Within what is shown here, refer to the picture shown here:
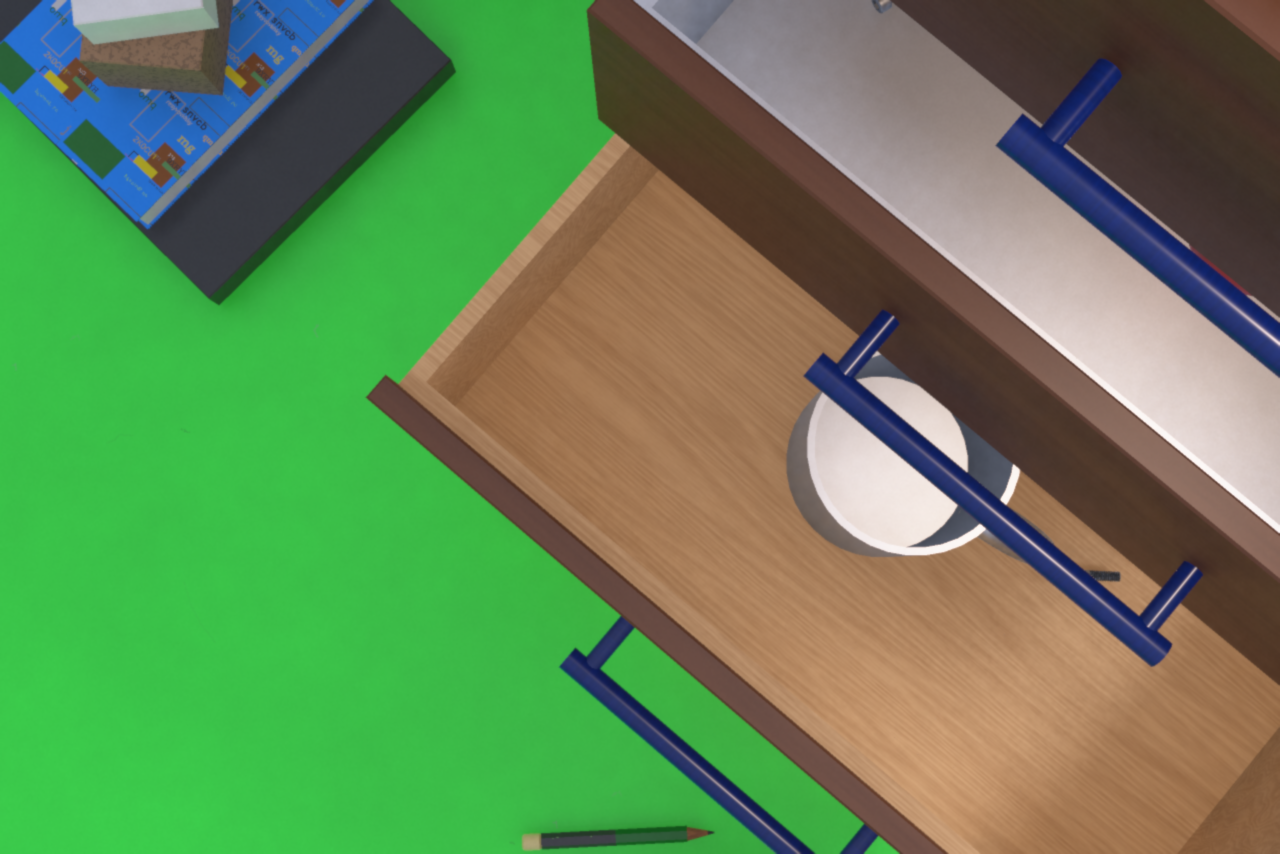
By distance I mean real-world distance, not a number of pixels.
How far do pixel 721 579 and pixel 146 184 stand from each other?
1.260 feet

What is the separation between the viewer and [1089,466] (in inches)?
21.57

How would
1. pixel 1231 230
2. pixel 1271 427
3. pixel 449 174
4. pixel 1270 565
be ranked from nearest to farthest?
pixel 1231 230 < pixel 1270 565 < pixel 1271 427 < pixel 449 174

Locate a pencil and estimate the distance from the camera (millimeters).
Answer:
(611, 837), 891 millimeters

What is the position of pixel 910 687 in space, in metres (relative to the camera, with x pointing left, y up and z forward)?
(-0.125, -0.120, 0.759)

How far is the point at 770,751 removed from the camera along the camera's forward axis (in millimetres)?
903

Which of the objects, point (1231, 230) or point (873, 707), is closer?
point (1231, 230)

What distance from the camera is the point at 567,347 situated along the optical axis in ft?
2.54

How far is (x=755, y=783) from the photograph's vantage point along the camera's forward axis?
2.958 feet

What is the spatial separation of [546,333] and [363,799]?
299mm

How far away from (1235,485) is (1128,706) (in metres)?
0.17

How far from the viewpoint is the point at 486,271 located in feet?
3.04

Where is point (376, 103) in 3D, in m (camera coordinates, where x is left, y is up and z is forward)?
(0.146, 0.179, 0.911)

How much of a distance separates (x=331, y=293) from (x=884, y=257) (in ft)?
1.59

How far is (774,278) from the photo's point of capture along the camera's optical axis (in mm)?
775

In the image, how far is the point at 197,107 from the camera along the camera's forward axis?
890 mm

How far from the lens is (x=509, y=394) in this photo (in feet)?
2.53

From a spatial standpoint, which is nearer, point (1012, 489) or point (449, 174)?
point (1012, 489)
